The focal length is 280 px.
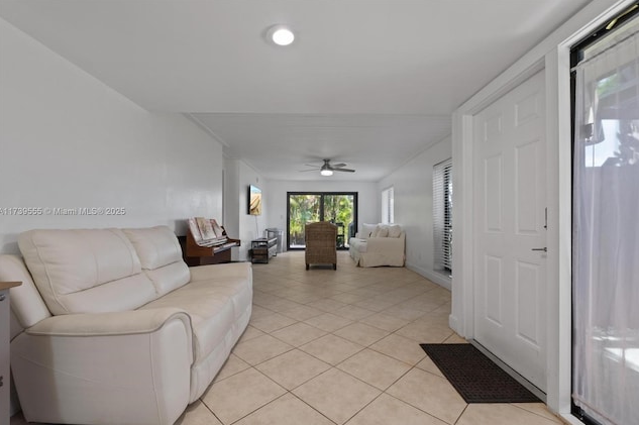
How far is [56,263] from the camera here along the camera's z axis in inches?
58.5

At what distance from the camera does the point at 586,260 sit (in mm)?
1440

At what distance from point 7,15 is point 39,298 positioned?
5.00 feet

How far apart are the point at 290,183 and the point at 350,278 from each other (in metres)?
5.05

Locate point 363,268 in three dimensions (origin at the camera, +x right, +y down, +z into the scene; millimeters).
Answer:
(982, 1230, 6144)

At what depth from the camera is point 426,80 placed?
7.13ft

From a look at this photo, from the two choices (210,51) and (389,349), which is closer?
(210,51)

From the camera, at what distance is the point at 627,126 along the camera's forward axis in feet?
4.14

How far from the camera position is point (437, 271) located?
485cm

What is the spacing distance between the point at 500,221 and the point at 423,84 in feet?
4.11

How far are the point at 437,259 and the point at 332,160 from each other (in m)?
2.99

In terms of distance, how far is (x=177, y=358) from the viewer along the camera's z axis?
1382 mm

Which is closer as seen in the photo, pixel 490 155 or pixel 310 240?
pixel 490 155

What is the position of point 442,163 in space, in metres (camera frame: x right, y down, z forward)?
(2.05, -0.82, 4.62)

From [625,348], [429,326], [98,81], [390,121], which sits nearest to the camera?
[625,348]

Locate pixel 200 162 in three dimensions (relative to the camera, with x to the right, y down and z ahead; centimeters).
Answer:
(-175, -74, 407)

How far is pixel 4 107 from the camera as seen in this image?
61.0 inches

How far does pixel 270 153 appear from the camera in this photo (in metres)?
5.72

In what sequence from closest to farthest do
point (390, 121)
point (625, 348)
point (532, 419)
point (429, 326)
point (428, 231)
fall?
1. point (625, 348)
2. point (532, 419)
3. point (429, 326)
4. point (390, 121)
5. point (428, 231)

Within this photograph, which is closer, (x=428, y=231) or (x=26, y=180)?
(x=26, y=180)

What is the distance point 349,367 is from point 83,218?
2263 millimetres

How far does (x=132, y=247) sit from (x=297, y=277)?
340cm

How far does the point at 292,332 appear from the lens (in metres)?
2.66
